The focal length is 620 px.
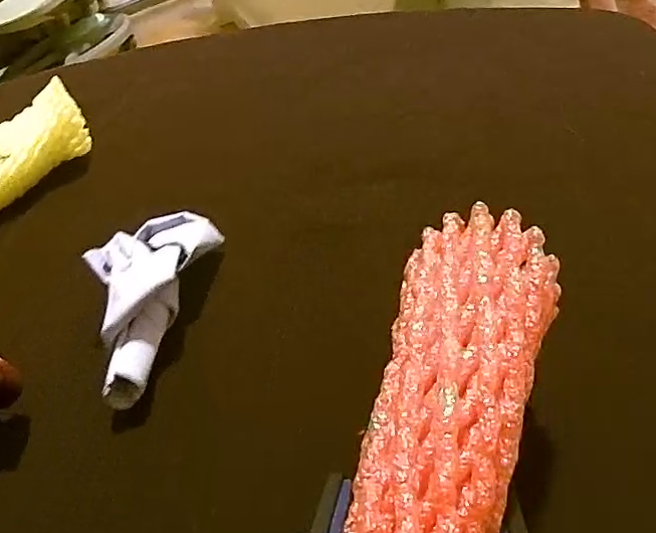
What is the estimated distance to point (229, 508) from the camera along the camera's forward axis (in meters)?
0.142

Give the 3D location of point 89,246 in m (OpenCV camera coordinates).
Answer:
(-0.096, -0.010, 0.238)

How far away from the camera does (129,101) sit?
336 millimetres

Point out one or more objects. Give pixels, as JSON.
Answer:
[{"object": "long pink foam net sleeve", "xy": [459, 416]}]

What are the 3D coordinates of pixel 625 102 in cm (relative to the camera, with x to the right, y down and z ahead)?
(12.5, -7.4, 23.9)

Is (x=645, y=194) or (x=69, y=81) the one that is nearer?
(x=645, y=194)

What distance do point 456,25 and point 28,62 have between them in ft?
7.789

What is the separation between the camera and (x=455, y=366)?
0.103 metres

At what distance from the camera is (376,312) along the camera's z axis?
179 mm

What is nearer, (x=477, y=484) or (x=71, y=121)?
(x=477, y=484)

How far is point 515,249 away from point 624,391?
5.6 centimetres

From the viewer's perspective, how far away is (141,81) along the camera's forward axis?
13.94 inches

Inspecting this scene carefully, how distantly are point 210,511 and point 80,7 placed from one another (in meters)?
2.367

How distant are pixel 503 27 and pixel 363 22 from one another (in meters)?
0.084

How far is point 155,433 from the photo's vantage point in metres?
0.163

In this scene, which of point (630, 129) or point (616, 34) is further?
point (616, 34)

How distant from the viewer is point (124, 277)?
0.184 metres

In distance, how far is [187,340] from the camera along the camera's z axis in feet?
0.613
